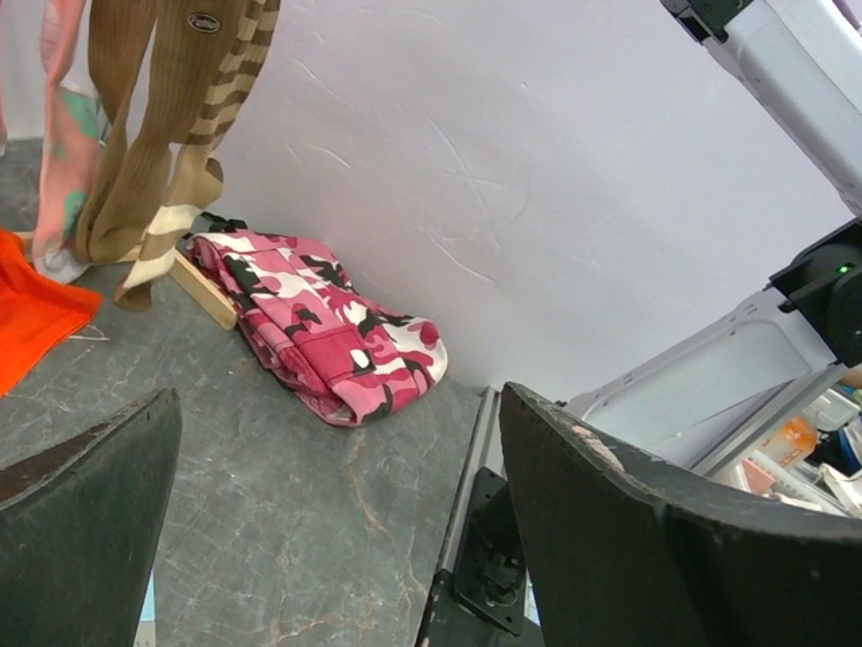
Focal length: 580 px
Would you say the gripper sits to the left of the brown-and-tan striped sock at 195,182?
no
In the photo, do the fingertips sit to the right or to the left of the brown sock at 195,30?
right
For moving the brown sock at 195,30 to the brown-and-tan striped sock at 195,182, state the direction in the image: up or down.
down
